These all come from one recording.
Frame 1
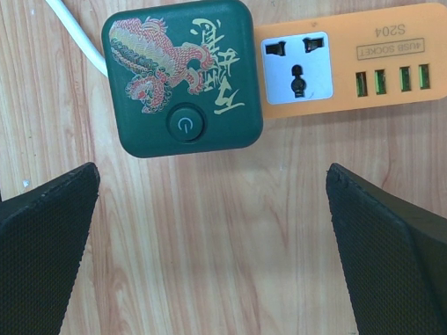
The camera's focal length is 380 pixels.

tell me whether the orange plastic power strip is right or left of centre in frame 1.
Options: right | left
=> right
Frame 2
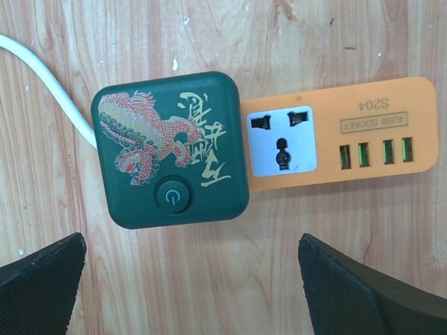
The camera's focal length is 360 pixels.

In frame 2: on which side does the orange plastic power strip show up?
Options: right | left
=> right
